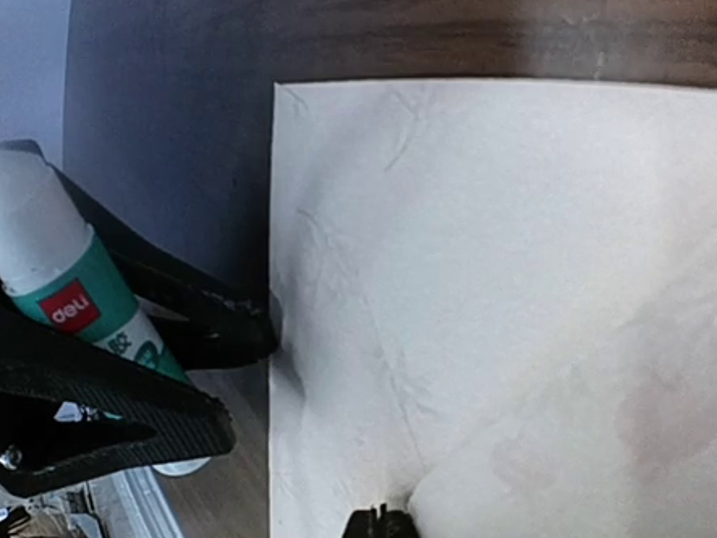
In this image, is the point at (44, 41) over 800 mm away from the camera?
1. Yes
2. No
2.
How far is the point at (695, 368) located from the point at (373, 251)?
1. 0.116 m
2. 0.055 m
2.
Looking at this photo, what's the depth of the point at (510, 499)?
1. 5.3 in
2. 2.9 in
2.
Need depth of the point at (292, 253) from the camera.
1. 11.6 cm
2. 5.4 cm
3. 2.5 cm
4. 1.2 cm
1.
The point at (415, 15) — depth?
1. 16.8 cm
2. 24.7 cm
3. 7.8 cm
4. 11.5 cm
3.
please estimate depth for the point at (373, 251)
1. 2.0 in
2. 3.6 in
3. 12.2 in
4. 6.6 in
2.
